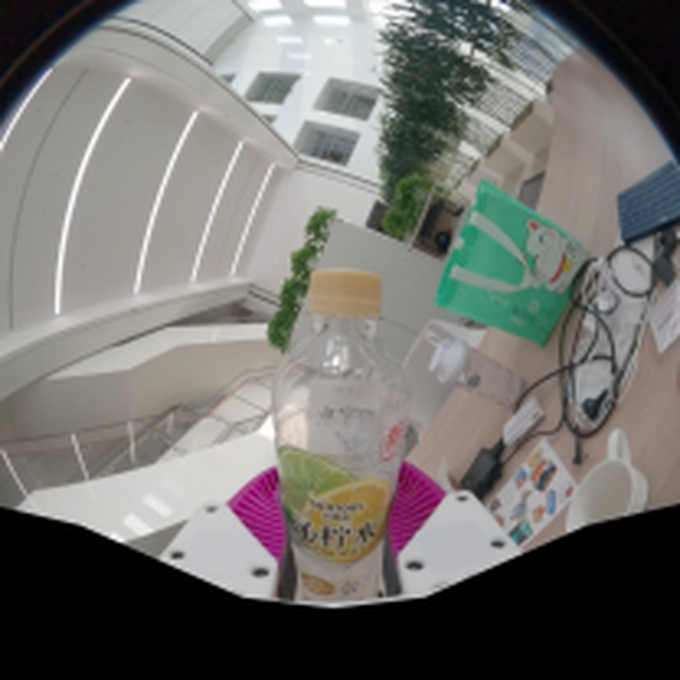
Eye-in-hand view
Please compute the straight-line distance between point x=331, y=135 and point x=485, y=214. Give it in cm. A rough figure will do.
The distance is about 793 centimeters.

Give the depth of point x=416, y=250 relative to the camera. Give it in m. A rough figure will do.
The depth is 2.69 meters.

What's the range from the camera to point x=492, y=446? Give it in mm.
It's roughly 515 millimeters from the lens.

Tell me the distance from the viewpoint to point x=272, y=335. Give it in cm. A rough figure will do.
Estimated at 329 centimeters.

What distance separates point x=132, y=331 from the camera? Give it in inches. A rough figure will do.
The depth is 182 inches.

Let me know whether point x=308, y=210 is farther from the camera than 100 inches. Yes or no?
Yes.

